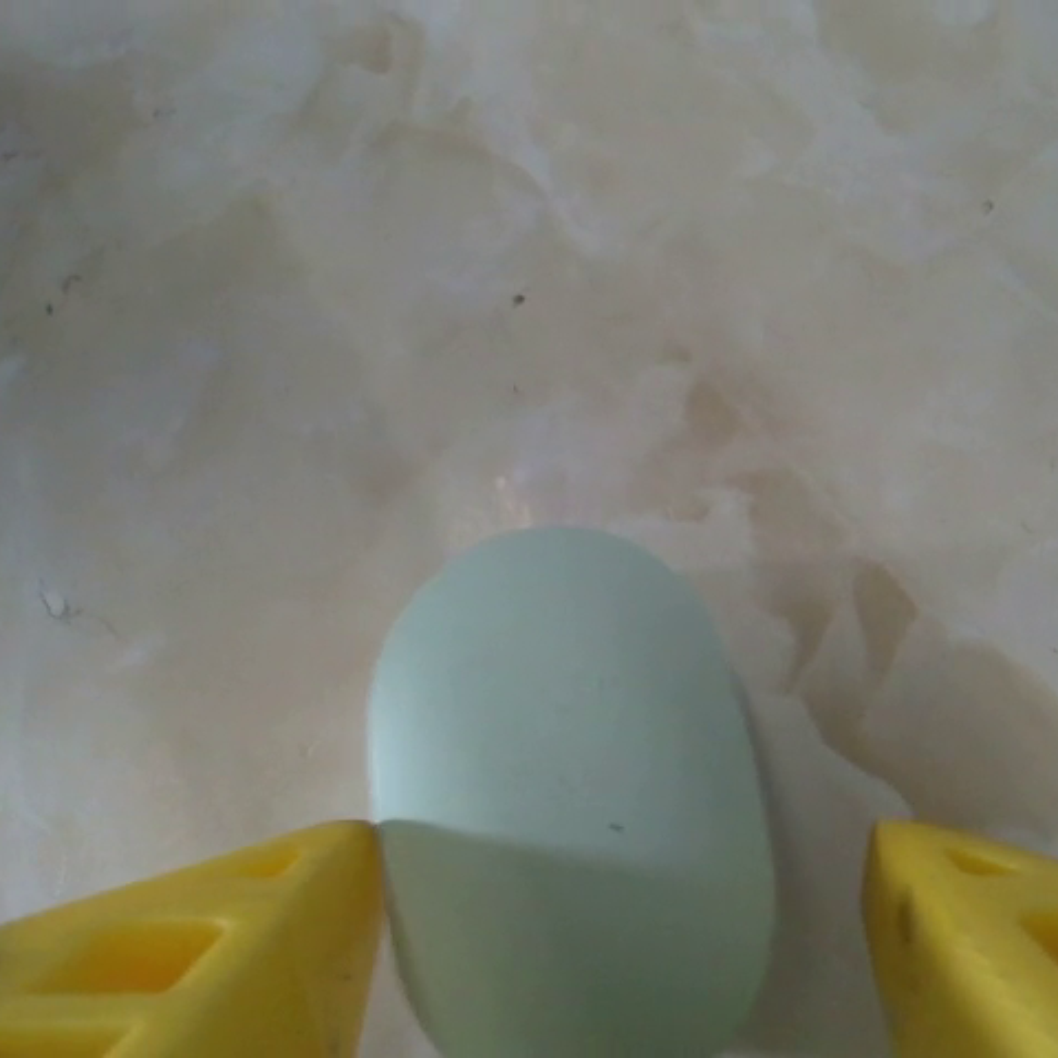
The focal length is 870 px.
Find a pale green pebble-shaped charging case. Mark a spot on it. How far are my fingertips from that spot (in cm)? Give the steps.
Where the fingertips would meet: pixel (625, 866), depth ≈ 9.3 cm
Pale green pebble-shaped charging case: pixel (571, 814), depth ≈ 8.5 cm
Ahead = object depth - fingertip depth = 8.5 - 9.3 = -0.8 cm
Right of the fingertips ≈ -0.5 cm
Down from the fingertips ≈ -0.8 cm
Total distance = √(ahead² + right² + down²) = √((-0.8)² + (-0.5)² + (-0.8)²) = 1.2 cm
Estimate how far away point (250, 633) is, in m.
0.12
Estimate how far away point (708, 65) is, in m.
0.15
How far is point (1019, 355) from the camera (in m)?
0.12
